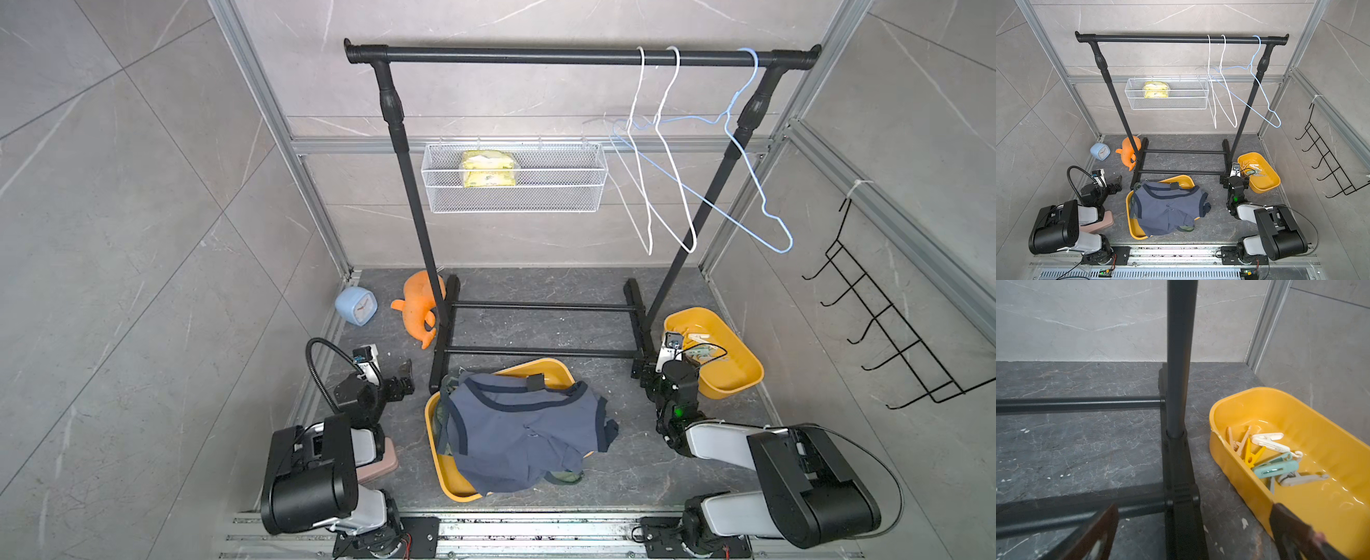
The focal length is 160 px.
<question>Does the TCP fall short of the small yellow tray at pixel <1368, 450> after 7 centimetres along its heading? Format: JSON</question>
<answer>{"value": true}</answer>
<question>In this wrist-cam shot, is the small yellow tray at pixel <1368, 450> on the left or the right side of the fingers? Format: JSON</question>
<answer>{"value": "right"}</answer>
